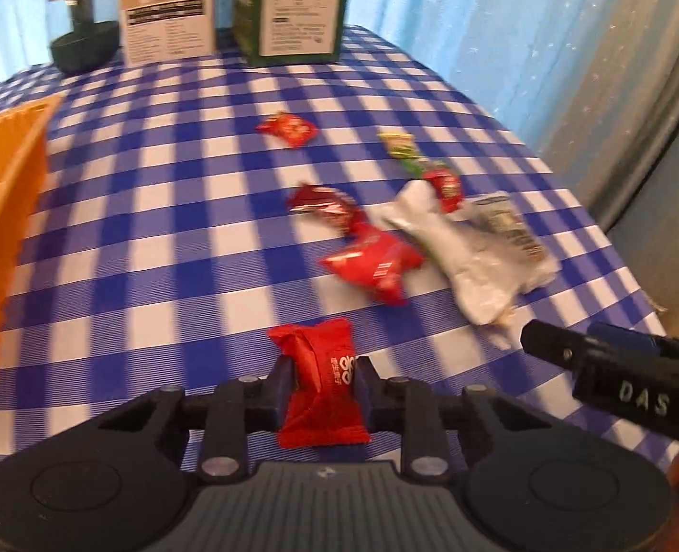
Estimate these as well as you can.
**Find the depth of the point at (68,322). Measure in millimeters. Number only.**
169

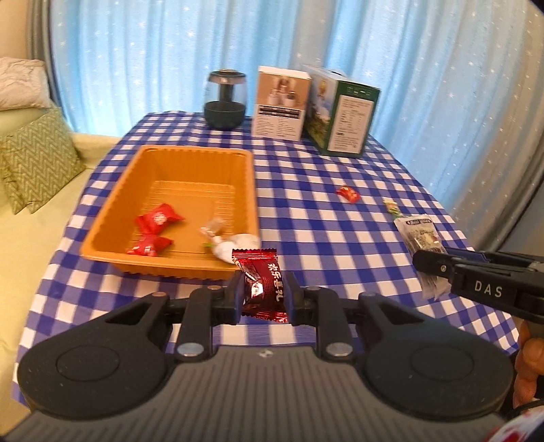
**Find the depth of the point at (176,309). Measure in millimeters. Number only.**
89

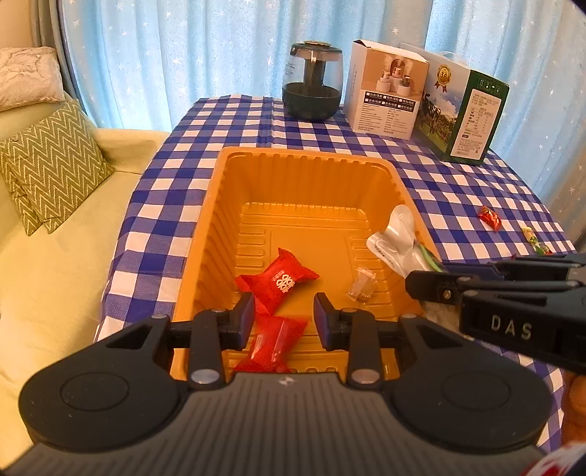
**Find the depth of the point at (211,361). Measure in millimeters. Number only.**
66

